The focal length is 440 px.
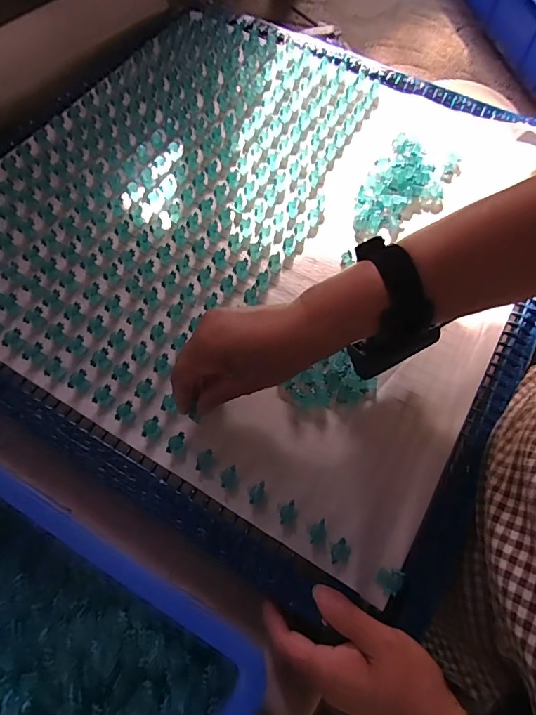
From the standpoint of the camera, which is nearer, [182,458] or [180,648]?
[180,648]

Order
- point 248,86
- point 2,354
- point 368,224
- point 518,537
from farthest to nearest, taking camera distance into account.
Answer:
point 248,86
point 368,224
point 2,354
point 518,537

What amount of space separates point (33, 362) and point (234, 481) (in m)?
0.207

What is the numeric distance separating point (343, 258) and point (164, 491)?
0.276 m

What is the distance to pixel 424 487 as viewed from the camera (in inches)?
13.22

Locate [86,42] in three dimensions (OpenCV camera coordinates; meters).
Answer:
(-0.235, -0.401, 0.584)

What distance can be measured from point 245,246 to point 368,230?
0.132 m

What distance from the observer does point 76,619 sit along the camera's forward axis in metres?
0.317

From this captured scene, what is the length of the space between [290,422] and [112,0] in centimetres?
61.6

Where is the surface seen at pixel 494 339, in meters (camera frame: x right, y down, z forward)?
(0.207, -0.014, 0.399)

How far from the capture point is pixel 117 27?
59.6 cm

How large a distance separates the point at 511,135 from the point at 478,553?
1.552 ft

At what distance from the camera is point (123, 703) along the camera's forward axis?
29.1 cm

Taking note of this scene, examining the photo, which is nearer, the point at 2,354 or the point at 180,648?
the point at 180,648

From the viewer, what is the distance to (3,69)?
55.6cm

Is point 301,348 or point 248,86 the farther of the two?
point 248,86

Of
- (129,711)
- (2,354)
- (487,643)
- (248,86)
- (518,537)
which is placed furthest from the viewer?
(248,86)

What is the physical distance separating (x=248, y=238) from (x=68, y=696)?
42.1cm

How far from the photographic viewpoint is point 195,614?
0.941 ft

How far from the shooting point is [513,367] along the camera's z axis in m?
0.391

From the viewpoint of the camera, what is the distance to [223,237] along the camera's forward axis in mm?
470

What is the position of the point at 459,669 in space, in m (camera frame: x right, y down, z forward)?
(0.167, 0.275, 0.365)

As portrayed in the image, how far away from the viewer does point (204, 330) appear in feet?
0.979
